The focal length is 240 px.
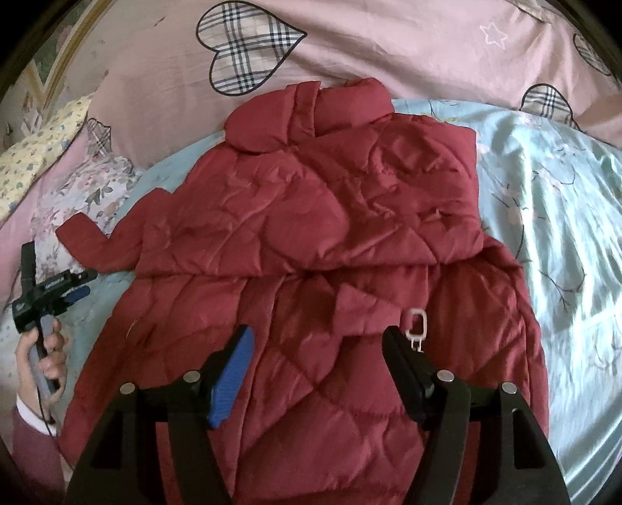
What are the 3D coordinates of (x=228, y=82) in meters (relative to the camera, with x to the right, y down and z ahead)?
(-0.159, -0.337, 0.322)

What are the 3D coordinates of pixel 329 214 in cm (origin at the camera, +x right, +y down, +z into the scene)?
(1.3, -4.7, 21.5)

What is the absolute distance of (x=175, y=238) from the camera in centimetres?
25.8

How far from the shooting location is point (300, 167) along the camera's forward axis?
0.250 metres

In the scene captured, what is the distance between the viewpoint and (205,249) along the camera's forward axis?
0.764 ft

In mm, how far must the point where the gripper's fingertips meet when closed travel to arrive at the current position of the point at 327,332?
45

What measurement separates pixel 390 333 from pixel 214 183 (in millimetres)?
268

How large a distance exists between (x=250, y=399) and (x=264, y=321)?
0.066 m

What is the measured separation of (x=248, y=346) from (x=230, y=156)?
0.336 metres

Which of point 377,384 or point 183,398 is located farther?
point 377,384

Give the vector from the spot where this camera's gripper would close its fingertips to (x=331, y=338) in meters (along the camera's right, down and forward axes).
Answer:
(0.010, 0.016, 0.039)

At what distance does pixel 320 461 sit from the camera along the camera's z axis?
11.3 centimetres

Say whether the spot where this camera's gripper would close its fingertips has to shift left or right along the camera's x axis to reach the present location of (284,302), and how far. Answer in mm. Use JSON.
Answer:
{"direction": "left", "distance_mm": 27}

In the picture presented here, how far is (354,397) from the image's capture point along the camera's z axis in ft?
0.452

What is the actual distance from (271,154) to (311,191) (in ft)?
0.294

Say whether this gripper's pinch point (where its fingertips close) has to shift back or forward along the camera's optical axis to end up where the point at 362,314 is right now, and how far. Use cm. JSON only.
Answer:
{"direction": "forward", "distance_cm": 3.1}

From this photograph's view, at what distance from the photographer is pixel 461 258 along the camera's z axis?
168 millimetres

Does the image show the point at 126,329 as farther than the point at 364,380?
Yes

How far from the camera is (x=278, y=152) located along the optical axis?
10.61 inches

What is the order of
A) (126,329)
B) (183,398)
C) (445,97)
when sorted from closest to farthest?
(183,398) < (126,329) < (445,97)

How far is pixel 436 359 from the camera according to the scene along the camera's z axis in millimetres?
137

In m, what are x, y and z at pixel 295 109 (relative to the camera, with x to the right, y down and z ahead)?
(-0.030, -0.229, 0.296)

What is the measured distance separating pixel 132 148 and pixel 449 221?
2.422ft

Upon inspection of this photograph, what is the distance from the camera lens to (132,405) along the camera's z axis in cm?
5.2

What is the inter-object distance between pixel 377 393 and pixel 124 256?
1.409 feet

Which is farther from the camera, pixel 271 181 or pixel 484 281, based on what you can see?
pixel 271 181

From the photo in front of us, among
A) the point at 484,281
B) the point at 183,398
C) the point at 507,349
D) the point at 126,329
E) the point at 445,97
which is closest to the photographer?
the point at 183,398
